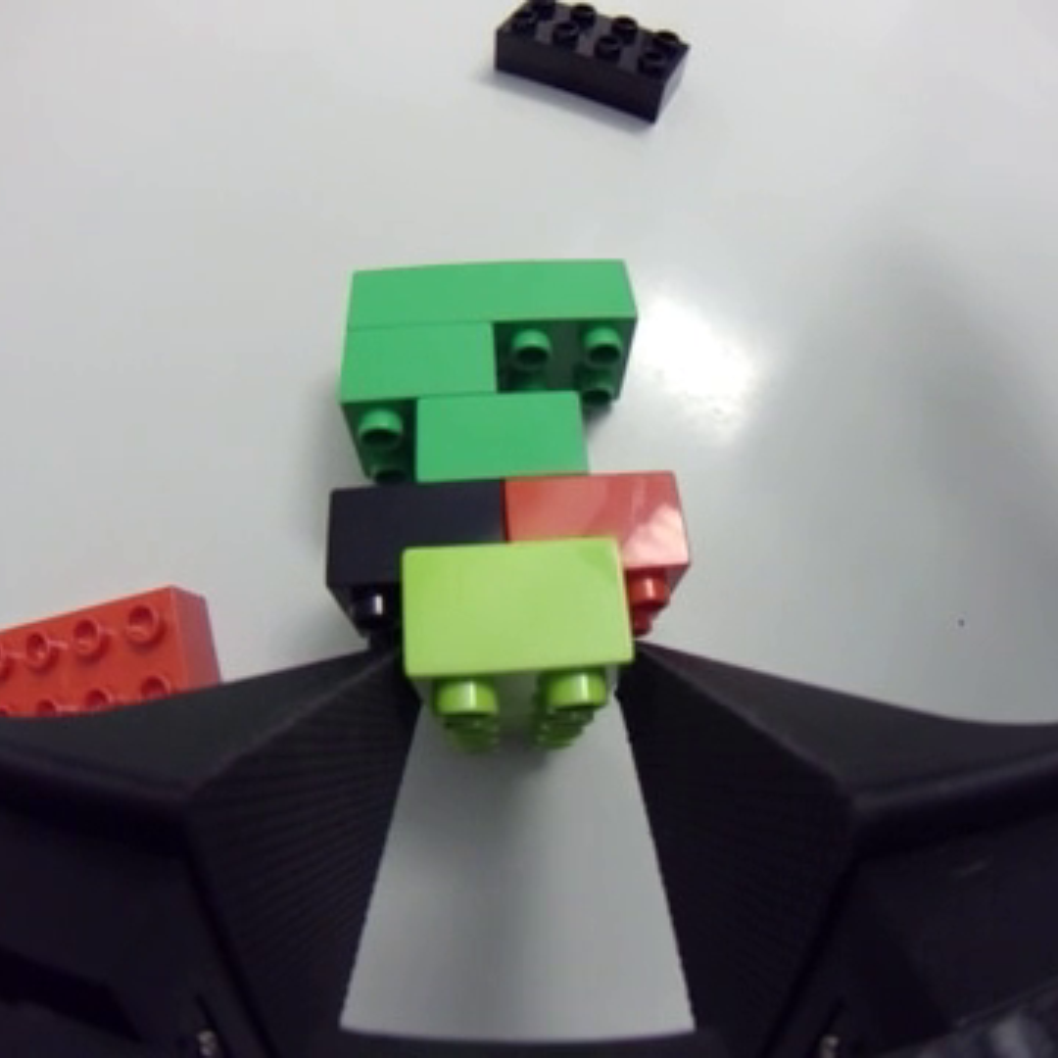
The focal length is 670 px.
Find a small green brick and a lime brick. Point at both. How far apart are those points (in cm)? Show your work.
Small green brick: at (504, 436), depth ≈ 12.4 cm
Lime brick: at (509, 603), depth ≈ 9.1 cm
Offset across the image ≈ 2.5 cm
Depth offset = 12.4 - 9.1 = 3.3 cm
Total distance = sqrt(offset across the image^2 + depth offset^2) = sqrt(2.5^2 + 3.3^2) = 4.1 cm
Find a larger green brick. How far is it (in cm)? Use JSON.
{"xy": [556, 307], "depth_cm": 14.1}
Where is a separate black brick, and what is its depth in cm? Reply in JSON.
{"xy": [577, 48], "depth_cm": 19.2}
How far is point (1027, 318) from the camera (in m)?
0.19
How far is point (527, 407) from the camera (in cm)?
12.7
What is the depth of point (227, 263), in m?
0.18
